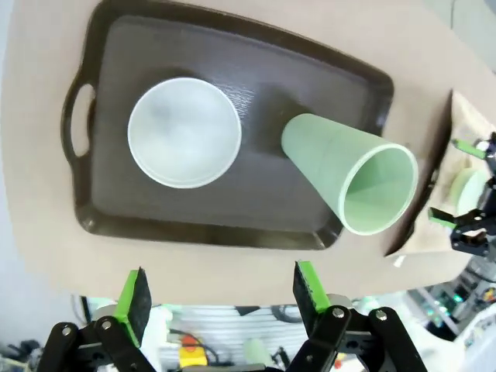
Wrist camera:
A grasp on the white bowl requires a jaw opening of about 11.6 cm.
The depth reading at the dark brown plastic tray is 31.9 cm.
